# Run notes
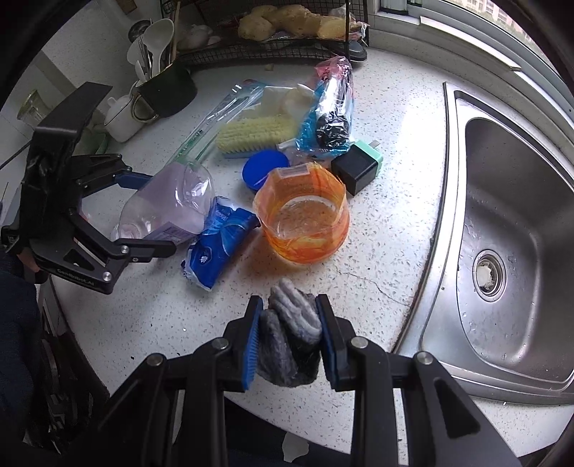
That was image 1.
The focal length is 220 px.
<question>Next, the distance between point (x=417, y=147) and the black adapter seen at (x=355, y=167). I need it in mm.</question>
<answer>roughly 95 mm</answer>
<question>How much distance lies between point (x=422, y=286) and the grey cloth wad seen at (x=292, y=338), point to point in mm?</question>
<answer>roughly 120 mm</answer>
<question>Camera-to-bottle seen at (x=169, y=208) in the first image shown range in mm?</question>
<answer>roughly 145 mm</answer>
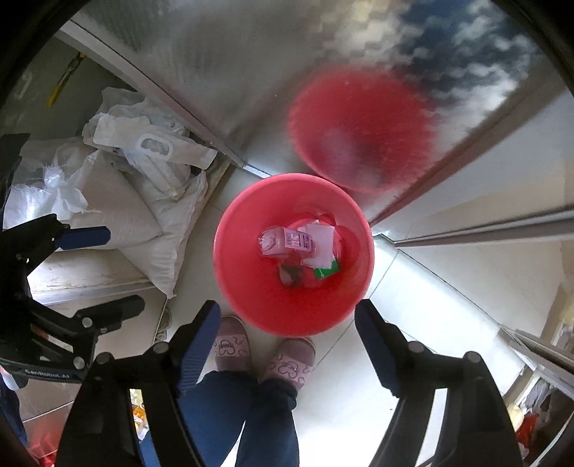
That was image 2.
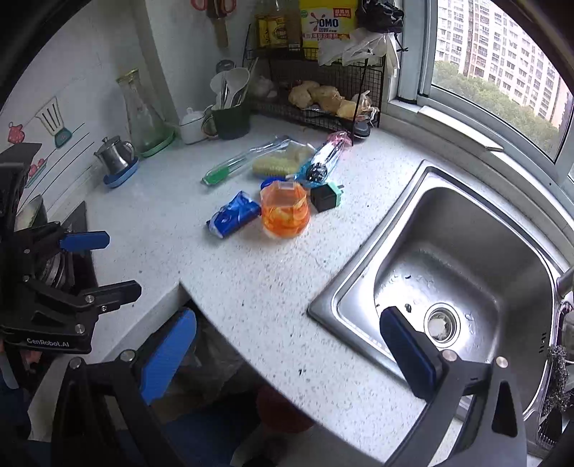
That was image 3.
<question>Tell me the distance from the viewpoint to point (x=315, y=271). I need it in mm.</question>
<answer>roughly 263 mm</answer>
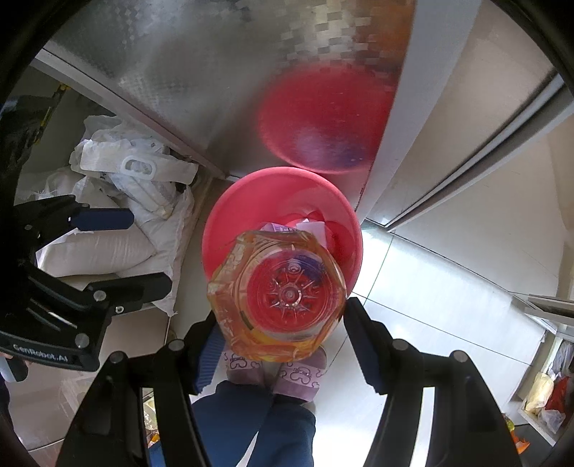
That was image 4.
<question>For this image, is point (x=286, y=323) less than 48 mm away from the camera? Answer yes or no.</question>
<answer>no</answer>
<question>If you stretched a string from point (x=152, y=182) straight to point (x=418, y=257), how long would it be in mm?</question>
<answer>roughly 632 mm</answer>
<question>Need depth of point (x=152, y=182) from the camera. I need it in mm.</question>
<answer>roughly 358 mm</answer>
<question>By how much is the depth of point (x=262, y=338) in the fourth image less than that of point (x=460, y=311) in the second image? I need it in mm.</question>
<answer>370 mm</answer>
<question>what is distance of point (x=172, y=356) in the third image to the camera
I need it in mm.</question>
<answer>roughly 77 mm</answer>
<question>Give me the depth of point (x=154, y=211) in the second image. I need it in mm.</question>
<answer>roughly 420 mm</answer>
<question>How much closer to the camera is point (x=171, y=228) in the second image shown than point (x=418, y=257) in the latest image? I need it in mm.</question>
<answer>82 mm</answer>
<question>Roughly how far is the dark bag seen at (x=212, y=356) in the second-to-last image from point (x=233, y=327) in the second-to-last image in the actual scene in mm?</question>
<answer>roughly 643 mm</answer>
